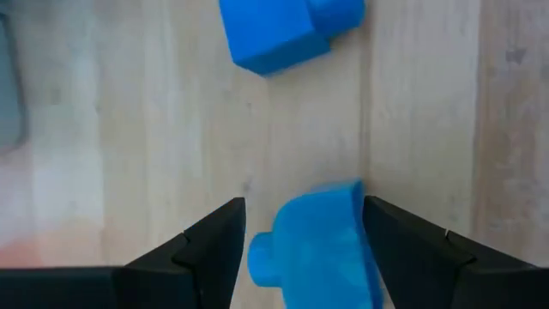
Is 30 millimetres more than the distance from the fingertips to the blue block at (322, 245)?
Yes.

